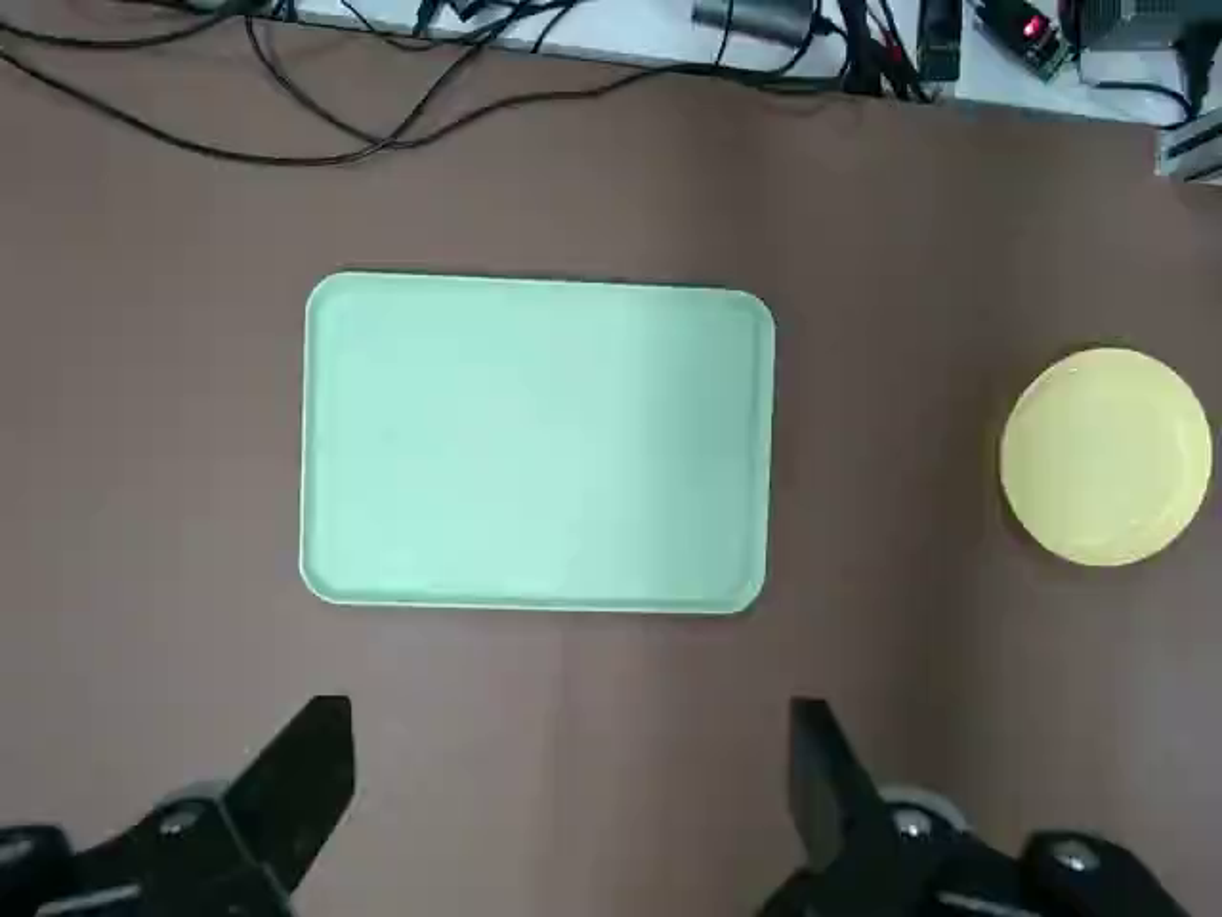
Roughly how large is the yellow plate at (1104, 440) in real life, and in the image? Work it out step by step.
Real span ≈ 18.4 cm
Edge pixels: (1031, 533), (1182, 382)
Span in the image = √((1182 − 1031)² + (533 − 382)²) = 214 px
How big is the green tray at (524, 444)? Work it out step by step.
Real span ≈ 38.5 cm
Edge pixels: (304, 436), (767, 452)
Span in the image = √((767 − 304)² + (452 − 436)²) = 463 px
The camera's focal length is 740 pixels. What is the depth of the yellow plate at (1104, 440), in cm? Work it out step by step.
Distance from the camera = focal length × real span ÷ span in the image = 740 × 18.4 ÷ 214 = 63.6 cm
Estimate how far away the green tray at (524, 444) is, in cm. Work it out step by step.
Distance from the camera = focal length × real span ÷ span in the image = 740 × 38.5 ÷ 463 = 61.5 cm
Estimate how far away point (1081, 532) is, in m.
0.638
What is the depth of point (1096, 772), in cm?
65.0
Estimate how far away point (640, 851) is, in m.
0.631
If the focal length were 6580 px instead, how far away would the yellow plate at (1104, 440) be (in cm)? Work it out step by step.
Distance from the camera = focal length × real span ÷ span in the image = 6580 × 18.4 ÷ 214 = 565.8 cm
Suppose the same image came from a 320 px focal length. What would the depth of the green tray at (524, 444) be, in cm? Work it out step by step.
Distance from the camera = focal length × real span ÷ span in the image = 320 × 38.5 ÷ 463 = 26.6 cm
